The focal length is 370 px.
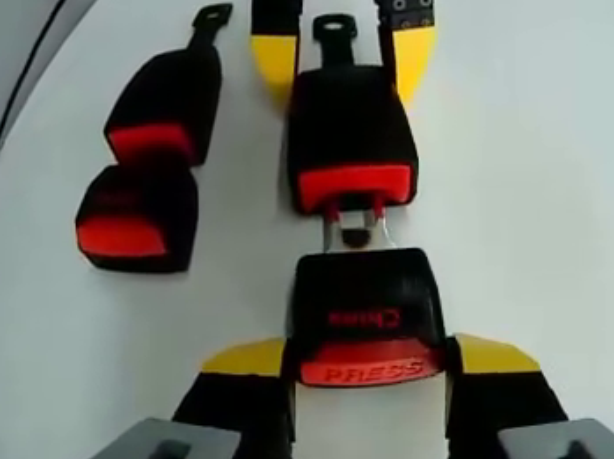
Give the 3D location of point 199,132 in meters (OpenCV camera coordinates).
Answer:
(-0.052, -0.045, 0.170)

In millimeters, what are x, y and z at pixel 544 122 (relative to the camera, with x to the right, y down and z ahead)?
(136, -59, 177)

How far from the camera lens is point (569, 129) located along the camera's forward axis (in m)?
0.17

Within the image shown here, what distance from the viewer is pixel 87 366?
14.1cm

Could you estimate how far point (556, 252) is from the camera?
14.3cm

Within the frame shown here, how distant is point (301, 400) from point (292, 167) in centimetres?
8.9

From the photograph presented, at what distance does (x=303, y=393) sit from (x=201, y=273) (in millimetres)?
66

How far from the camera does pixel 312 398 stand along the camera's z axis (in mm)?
130

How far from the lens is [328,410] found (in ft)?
0.42

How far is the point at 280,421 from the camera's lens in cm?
7.8

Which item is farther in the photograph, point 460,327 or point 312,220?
point 312,220

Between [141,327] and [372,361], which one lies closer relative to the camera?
[372,361]

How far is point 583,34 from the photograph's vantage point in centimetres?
21.1

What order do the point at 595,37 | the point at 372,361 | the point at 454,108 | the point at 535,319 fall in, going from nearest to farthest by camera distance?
the point at 372,361 < the point at 535,319 < the point at 454,108 < the point at 595,37

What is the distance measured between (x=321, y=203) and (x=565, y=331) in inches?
4.71

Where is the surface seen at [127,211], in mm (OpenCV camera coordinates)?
(-73, -5, 140)

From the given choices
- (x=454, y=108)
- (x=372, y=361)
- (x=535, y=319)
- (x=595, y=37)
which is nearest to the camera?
(x=372, y=361)

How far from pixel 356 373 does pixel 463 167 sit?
0.372 ft

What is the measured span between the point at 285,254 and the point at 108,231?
0.08 m

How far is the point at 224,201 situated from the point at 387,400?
0.11m

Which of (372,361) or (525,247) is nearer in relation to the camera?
(372,361)

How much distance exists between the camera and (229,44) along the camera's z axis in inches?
9.07

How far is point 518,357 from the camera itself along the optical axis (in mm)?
86
